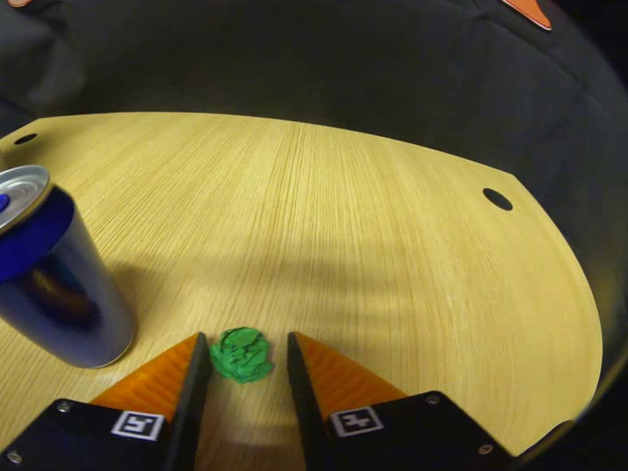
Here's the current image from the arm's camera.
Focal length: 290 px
- farther item, the paper at (242,356) vs pixel (209,138): pixel (209,138)
- Euclidean distance the paper at (242,356) to pixel (85,251): 9.0 cm
- more remote of pixel (135,76) and pixel (203,290): pixel (135,76)
- deeper of pixel (331,188) and pixel (65,367): pixel (331,188)
- pixel (294,330) distance to camera: 15.6 cm
- pixel (331,188) to pixel (203,290) straight line: 17.2 cm
- pixel (85,251) camera range: 8.0 cm
